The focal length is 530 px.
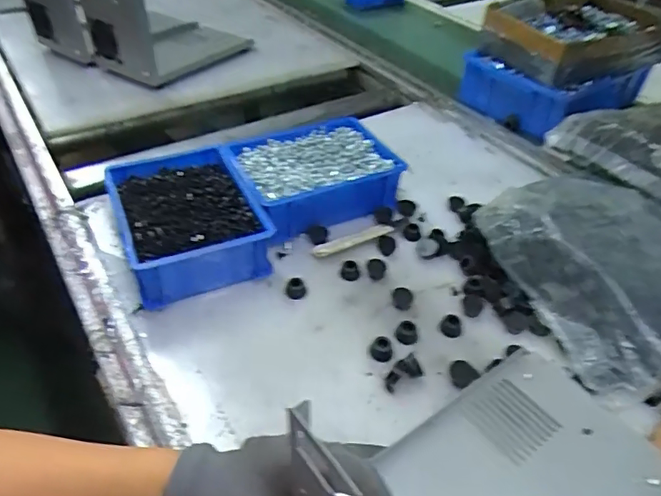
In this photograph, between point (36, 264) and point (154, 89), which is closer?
point (154, 89)

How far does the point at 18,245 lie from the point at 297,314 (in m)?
0.91

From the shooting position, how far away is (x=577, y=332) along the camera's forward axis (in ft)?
1.67

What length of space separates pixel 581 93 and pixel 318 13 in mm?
597

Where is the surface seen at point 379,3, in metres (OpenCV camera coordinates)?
(0.128, -0.634, 1.367)

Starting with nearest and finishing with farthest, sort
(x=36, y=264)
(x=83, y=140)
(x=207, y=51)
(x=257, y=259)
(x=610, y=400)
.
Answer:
(x=610, y=400) → (x=257, y=259) → (x=83, y=140) → (x=207, y=51) → (x=36, y=264)

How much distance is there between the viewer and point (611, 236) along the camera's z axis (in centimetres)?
51.8

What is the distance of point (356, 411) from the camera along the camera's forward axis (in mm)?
464

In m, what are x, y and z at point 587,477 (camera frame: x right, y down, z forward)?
(0.200, 0.179, 0.410)

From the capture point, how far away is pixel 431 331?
53.9 cm

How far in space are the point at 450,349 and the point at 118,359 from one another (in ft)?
1.04

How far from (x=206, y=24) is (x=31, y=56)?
0.35 meters

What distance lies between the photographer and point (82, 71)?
91.5 cm

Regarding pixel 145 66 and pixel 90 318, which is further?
pixel 145 66

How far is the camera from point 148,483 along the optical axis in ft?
1.18

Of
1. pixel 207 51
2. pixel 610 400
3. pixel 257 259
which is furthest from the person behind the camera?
pixel 207 51

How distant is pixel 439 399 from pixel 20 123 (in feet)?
2.42

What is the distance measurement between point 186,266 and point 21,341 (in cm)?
110.2

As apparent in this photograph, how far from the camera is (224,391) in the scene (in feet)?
1.56

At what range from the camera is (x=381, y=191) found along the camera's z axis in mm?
651

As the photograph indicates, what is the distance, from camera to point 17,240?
1.17 m

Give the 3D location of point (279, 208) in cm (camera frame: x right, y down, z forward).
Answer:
(-5.7, -4.4, 58.2)
